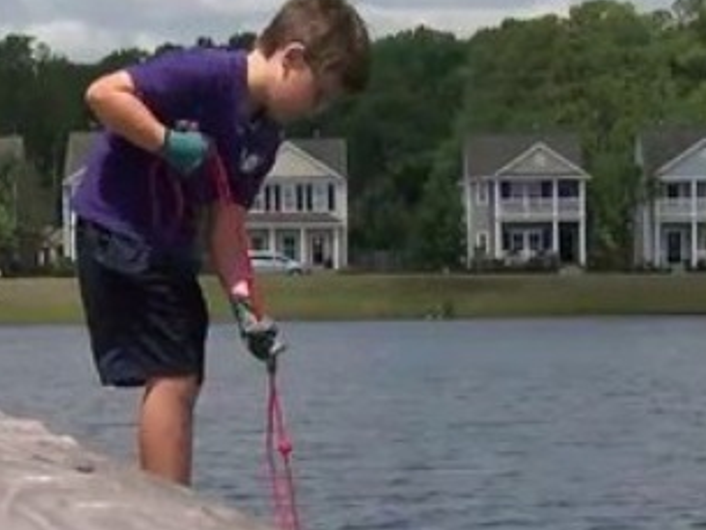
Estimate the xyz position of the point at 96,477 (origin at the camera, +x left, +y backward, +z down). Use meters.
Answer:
(0.46, -4.79, 0.38)

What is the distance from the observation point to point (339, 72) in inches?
272

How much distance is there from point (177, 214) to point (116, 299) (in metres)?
0.29

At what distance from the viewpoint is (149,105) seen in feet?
23.2

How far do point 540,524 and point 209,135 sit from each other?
12929 mm

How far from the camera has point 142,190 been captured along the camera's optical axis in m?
7.56

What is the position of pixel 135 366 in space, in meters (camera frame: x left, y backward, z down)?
(0.62, -7.62, 0.29)

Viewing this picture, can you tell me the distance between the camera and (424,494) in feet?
72.8

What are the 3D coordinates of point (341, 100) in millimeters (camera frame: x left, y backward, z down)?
(31, -7385, -451)

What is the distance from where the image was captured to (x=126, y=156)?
7.56 meters

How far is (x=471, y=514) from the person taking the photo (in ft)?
67.3

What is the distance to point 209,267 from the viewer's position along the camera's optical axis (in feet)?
27.9

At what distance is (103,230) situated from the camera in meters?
7.57

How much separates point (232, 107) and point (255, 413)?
2674 centimetres

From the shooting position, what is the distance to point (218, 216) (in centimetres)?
744

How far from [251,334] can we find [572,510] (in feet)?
44.9

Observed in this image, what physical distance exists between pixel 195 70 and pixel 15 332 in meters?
70.4
